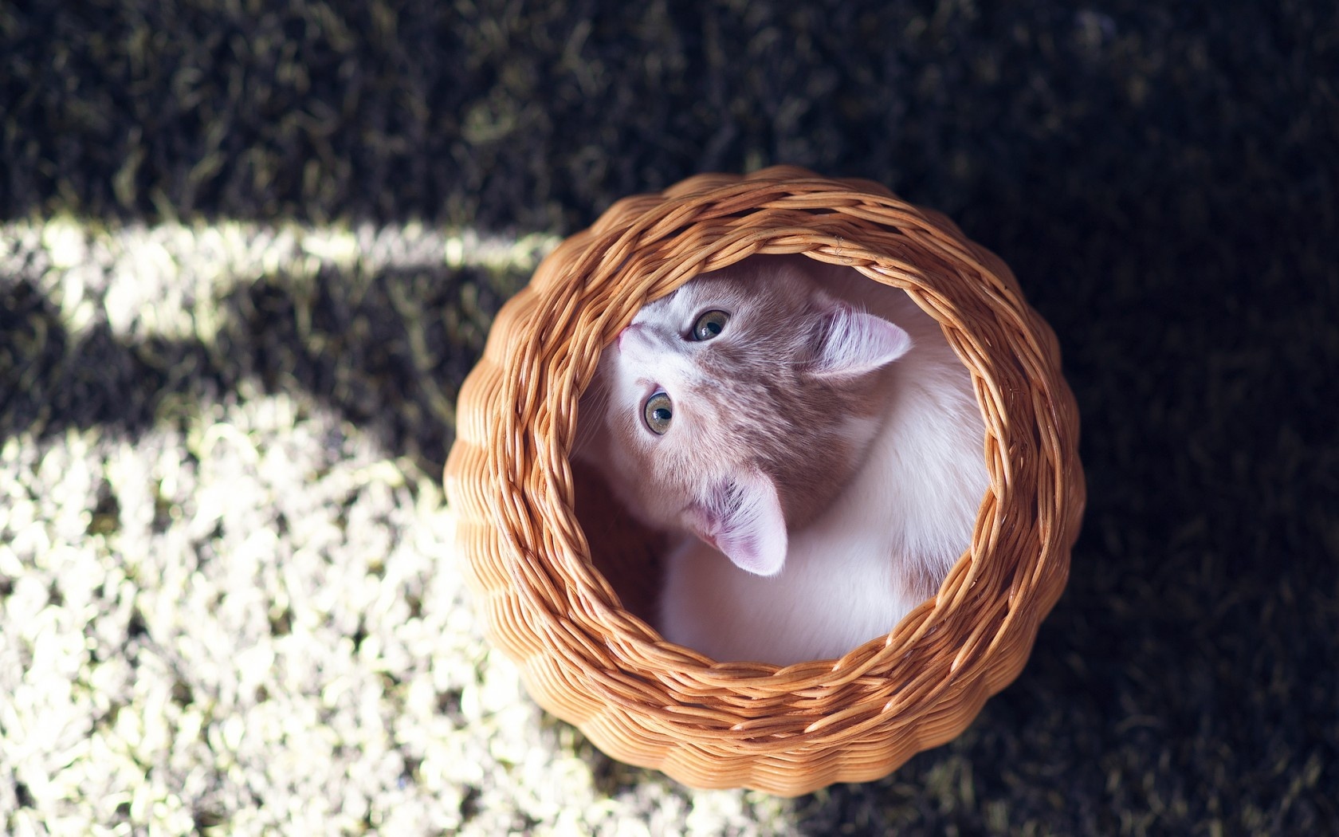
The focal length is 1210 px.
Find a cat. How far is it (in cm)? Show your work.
Pixel: (789, 457)
Edges: (700, 276), (873, 638)
Size in pixels = sqrt((873 - 700)^2 + (638 - 276)^2) = 401 px
Actual size: about 16.2 cm
Distance = focal length * actual size / size in pixels = 1210 * 16.2 / 401 = 48.9 cm
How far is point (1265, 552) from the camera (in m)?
0.601
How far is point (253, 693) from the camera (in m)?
0.597
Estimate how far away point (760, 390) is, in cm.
47.4
